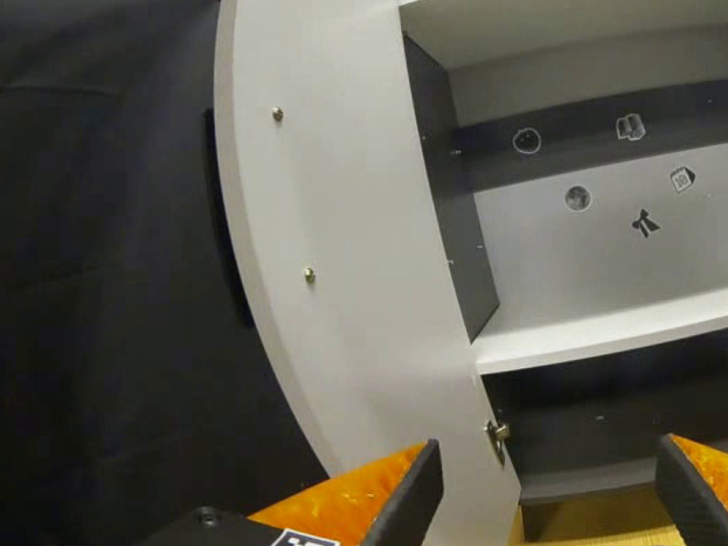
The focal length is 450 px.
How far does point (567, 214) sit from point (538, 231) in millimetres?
47

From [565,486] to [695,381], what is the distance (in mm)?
245

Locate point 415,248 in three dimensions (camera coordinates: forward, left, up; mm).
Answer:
(341, -40, 22)

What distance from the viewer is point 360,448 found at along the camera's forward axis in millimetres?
216

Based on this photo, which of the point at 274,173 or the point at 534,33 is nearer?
the point at 274,173

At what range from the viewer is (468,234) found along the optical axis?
509 millimetres

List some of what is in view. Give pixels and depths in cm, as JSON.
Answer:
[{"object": "white shelves", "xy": [673, 311], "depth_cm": 32.5}]

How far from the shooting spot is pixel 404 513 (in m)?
0.110

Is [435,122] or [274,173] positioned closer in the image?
[274,173]

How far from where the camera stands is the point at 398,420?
10.11 inches

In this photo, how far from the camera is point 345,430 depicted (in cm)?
21.0

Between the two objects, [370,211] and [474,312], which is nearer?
[370,211]

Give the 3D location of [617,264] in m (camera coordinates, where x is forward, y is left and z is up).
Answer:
(0.498, -0.327, 0.011)

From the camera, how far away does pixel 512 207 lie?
55.0cm

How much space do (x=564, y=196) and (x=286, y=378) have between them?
468 mm

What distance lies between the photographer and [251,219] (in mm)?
190

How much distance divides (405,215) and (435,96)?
248 mm

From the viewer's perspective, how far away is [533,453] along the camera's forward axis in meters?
0.444
